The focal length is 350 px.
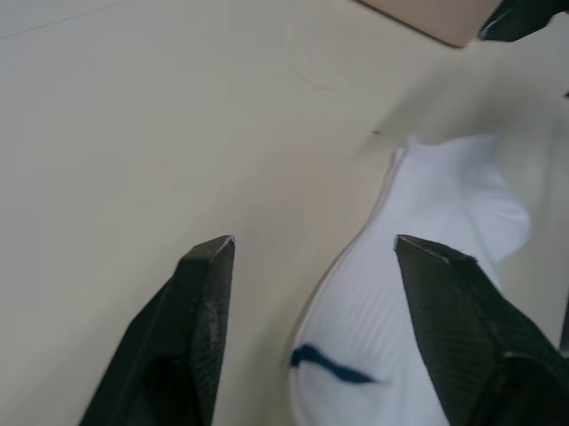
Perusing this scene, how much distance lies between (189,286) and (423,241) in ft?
0.193

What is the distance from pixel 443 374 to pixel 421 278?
2.1cm

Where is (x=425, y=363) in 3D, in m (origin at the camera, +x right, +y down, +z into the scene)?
(0.032, 0.035, 0.080)

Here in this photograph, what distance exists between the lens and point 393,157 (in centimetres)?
25.2

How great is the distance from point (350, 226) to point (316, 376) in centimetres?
8.8

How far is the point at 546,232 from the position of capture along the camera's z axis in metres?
0.243

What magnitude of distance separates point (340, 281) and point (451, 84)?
249 millimetres

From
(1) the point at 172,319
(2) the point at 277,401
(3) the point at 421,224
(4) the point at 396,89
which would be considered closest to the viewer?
(1) the point at 172,319

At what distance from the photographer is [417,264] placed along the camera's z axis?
8.7 centimetres

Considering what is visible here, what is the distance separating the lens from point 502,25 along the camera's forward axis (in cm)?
17.1

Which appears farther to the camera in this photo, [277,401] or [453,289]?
[277,401]

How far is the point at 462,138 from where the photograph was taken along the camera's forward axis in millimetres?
282

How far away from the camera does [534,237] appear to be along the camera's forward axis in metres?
0.237

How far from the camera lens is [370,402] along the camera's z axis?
0.156 m

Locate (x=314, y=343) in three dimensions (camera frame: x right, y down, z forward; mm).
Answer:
(14, 62, 166)

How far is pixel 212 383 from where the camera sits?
0.069m

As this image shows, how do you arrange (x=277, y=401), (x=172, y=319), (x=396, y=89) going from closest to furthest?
(x=172, y=319)
(x=277, y=401)
(x=396, y=89)

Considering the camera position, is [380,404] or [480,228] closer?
[380,404]

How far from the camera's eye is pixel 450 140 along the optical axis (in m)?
0.277

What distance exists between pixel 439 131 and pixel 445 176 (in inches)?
2.02

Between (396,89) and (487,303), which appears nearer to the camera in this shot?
(487,303)

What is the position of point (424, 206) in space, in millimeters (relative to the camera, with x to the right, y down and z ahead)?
(91, -3, 229)

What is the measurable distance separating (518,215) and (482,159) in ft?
0.172
